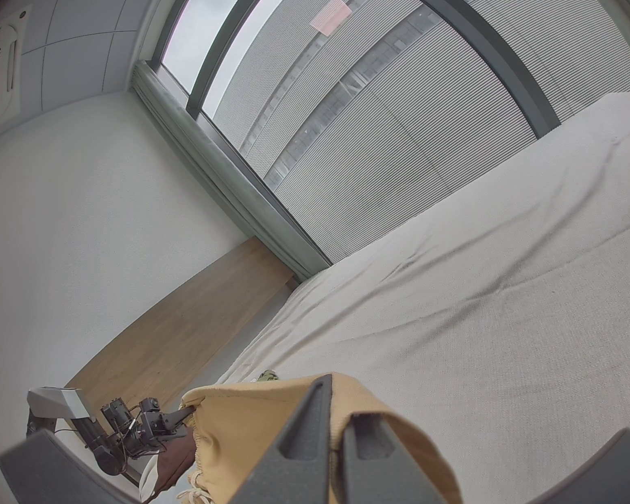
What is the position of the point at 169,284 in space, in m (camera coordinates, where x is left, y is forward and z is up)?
(0.799, 1.026, -0.164)

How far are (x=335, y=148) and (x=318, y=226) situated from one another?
489mm

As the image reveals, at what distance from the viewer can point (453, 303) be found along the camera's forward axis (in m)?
0.273

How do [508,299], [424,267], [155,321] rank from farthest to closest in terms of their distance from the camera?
[155,321] > [424,267] > [508,299]

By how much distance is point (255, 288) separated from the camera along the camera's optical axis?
4.134 ft

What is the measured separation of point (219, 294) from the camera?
1.113m

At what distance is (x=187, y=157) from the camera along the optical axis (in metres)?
1.360

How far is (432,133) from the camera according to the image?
79.7 centimetres

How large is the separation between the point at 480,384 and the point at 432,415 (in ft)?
0.196

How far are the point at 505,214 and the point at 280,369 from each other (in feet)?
2.202

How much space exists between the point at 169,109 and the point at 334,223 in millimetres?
1458

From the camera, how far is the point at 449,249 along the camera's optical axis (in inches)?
16.19

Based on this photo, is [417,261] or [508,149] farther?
[508,149]

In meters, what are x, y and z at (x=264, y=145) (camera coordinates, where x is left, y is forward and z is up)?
(0.333, 1.277, 0.681)

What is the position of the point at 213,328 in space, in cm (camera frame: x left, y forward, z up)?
(53.3, 99.8, -38.6)

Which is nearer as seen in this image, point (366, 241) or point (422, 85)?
point (422, 85)

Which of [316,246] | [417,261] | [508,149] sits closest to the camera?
[417,261]

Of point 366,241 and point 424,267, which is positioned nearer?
point 424,267

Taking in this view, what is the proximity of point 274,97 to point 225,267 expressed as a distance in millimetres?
1045

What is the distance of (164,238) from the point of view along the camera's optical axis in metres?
1.124

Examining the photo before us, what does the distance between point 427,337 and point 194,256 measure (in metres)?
1.303

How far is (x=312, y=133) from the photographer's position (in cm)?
108.8

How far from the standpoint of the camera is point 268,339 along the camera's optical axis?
2.747 feet
